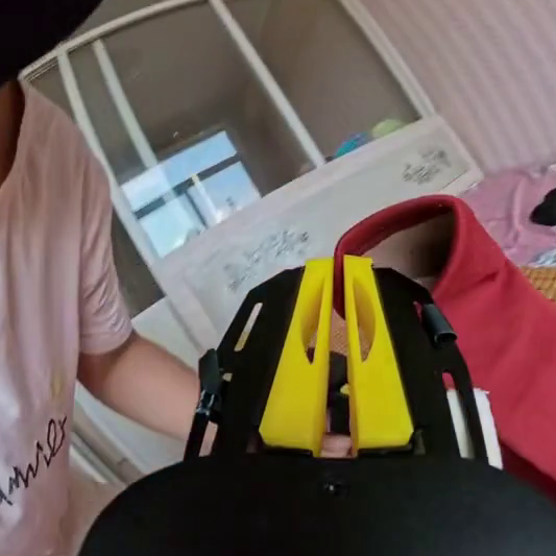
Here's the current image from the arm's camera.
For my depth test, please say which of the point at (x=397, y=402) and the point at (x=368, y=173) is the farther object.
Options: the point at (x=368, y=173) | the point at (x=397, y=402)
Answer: the point at (x=368, y=173)
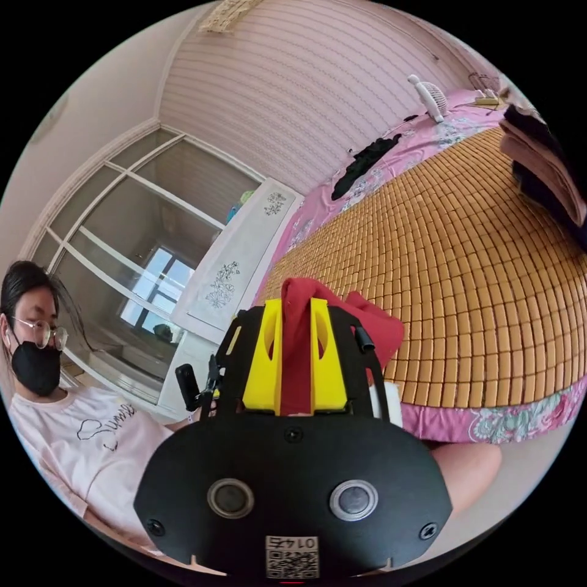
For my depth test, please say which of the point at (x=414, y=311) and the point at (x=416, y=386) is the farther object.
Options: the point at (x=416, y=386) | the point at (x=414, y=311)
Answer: the point at (x=414, y=311)
